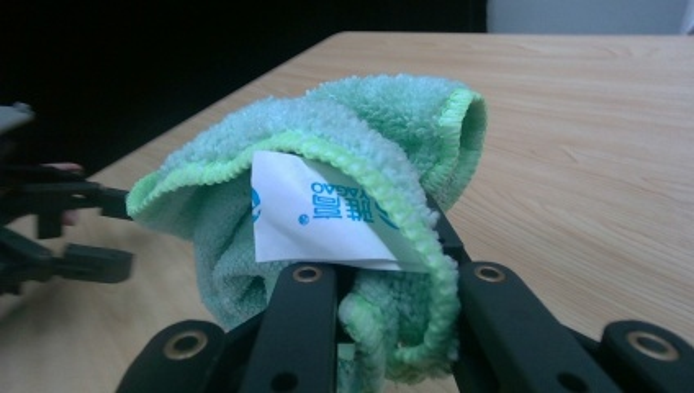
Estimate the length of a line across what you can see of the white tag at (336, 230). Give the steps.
True size ≈ 1.9 cm
Edges: (334, 263), (340, 173)
Size in pixels = √((340 - 334)² + (263 - 173)²) = 90 px
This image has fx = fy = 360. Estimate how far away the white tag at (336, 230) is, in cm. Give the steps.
Depth = focal length · true size / size in pixels = 360 · 1.9 / 90 = 7.6 cm
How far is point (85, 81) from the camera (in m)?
0.734
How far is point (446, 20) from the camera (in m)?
1.542
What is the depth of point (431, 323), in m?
0.072
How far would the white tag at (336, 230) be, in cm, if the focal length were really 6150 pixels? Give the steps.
Depth = focal length · true size / size in pixels = 6150 · 1.9 / 90 = 129.8 cm
